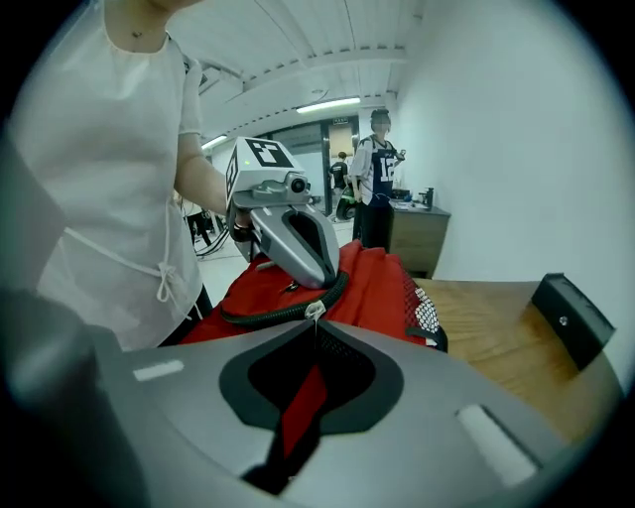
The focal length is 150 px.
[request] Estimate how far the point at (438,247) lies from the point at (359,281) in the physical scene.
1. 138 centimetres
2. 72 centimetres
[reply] 1
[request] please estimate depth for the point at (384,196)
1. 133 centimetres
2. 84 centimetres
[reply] 1
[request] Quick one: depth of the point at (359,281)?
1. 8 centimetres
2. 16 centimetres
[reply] 2
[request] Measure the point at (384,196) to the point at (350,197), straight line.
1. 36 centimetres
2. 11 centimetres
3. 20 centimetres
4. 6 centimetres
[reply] 1
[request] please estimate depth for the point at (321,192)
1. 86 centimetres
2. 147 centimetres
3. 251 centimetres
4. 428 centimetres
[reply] 4
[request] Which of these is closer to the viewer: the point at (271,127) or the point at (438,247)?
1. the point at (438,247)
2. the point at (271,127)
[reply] 1
